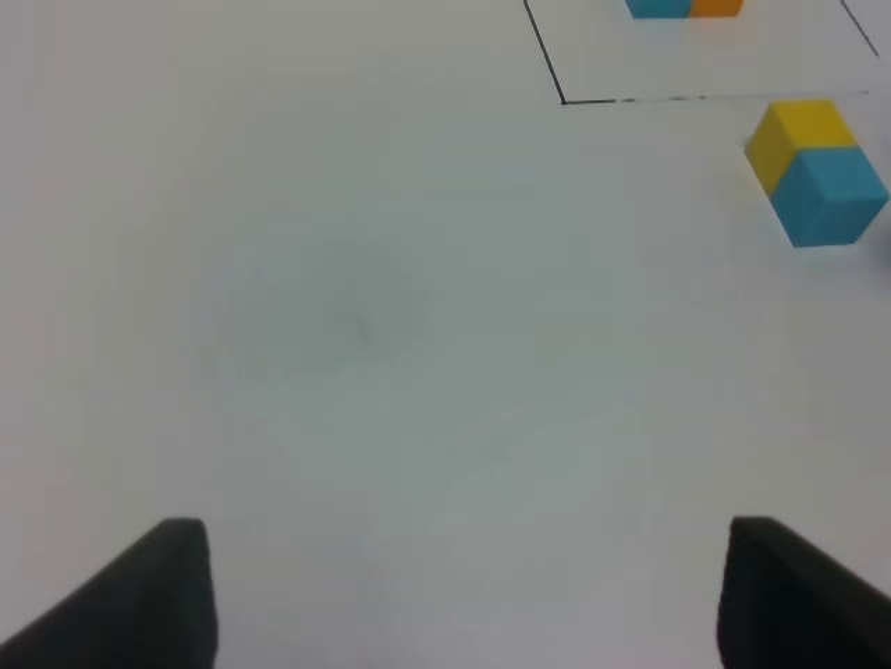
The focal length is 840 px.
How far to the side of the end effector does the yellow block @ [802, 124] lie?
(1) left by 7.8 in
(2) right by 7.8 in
(2) right by 7.8 in

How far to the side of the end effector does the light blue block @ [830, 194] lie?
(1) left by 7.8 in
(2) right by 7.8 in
(2) right by 7.8 in

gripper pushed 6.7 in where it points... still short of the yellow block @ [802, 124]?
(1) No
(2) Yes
(2) Yes

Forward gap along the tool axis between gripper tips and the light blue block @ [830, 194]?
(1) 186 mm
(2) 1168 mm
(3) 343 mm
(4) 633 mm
(3) 343 mm

